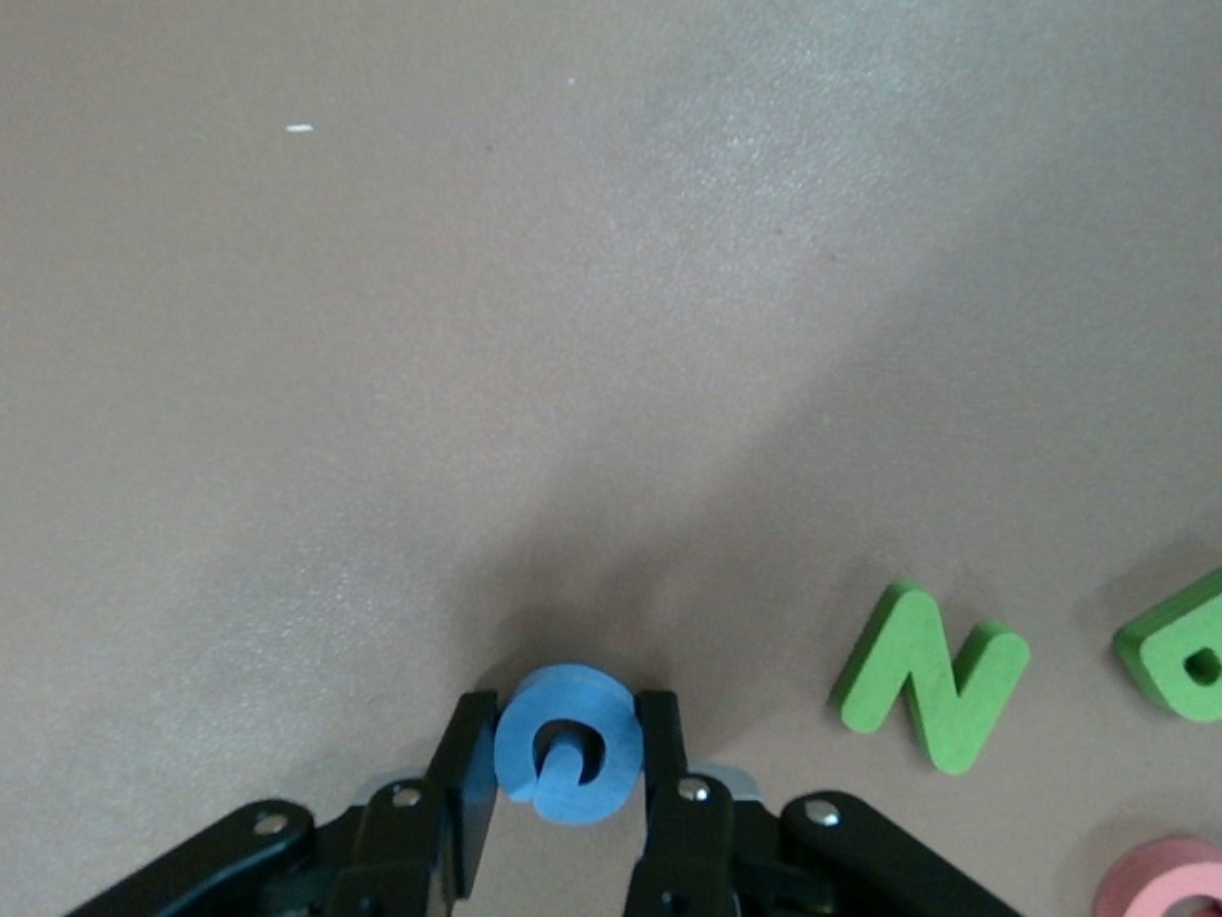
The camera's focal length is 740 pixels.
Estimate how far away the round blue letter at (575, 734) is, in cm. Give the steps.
Actual span ≈ 3.3 cm
Edges: (537, 812), (605, 675)
Apparent span = √((605 − 537)² + (812 − 675)²) = 153 px
Distance from the camera = focal length × actual span ÷ apparent span = 740 × 3.3 ÷ 153 = 16.0 cm
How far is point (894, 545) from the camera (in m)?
0.155
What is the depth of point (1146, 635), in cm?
14.8
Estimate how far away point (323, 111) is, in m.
0.150
